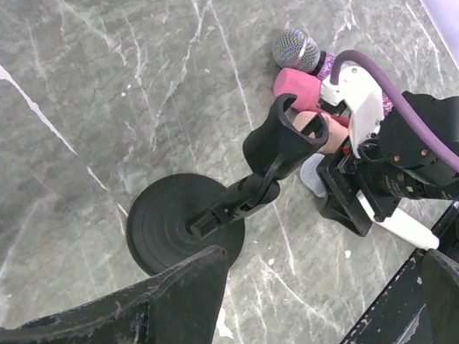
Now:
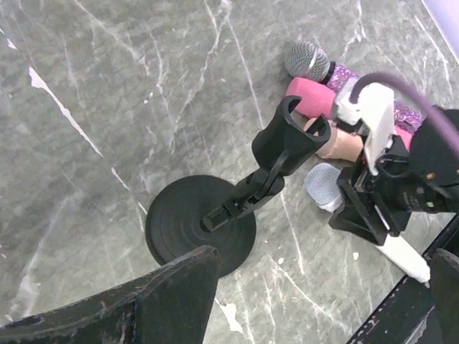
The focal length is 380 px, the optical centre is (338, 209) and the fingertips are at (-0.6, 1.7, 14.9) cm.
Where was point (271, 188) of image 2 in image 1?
[265, 195]
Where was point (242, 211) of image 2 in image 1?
[233, 218]
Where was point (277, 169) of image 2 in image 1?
[272, 174]
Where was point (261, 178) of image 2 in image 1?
[254, 184]
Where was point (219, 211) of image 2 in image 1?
[208, 218]
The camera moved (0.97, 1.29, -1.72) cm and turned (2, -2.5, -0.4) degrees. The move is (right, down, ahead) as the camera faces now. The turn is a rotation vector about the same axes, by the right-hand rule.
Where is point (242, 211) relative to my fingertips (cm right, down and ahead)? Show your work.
Match in image 1: (233, 218)
Lens distortion: small
Corrected for the turn = (233, 218) rotated by (-2, 2.5, 0.4) degrees = (250, 230)
Disparity in y = 230 - 211 = 19 px
Pixels from centre = 230 - 209 = 21 px
Depth = (focal length · move down - pixels from centre · move ahead) / disparity = (380 · 1.29 - 21 · (-1.72)) / 19 = (490.2 - (-36.12)) / 19 = 526.32 / 19 = 27.7 cm
Right of the camera = (x - centre x) · depth / focal length = (242 - 338) · 27.7 / 380 = -7.0 cm
Down from the camera = (y - centre y) · depth / focal length = (211 - 209) · 27.7 / 380 = 0.1 cm
Offset = (right, down, depth) - fingertips = (-7.0, 0.1, 27.7) - (-0.6, 1.7, 14.9) = (-6.4, -1.6, 12.8) cm
Between the fingers? no
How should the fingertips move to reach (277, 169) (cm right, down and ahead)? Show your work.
Match in image 1: (272, 174)
Lens distortion: small
Corrected for the turn = (272, 174) rotated by (-2, 2.5, 0.4) degrees = (289, 187)
Disparity in y = 187 - 169 = 18 px
Pixels from centre = 187 - 209 = -22 px
Depth = (focal length · move down - pixels from centre · move ahead) / disparity = (380 · 1.29 - (-22) · (-1.72)) / 18 = (490.2 - 37.84) / 18 = 452.36 / 18 = 25.1 cm
Right of the camera = (x - centre x) · depth / focal length = (277 - 338) · 25.1 / 380 = -4.0 cm
Down from the camera = (y - centre y) · depth / focal length = (169 - 209) · 25.1 / 380 = -2.6 cm
Offset = (right, down, depth) - fingertips = (-4.0, -2.6, 25.1) - (-0.6, 1.7, 14.9) = (-3.4, -4.3, 10.2) cm
Between the fingers? no
